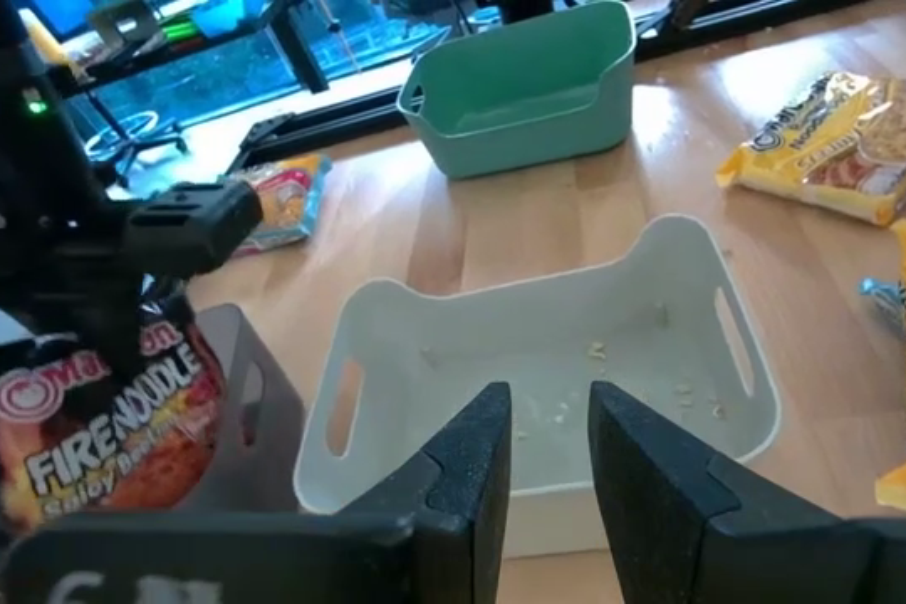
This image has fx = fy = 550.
**Fingertips: closer than 700mm to the yellow packet @ (844, 153)? Yes or no?**
yes

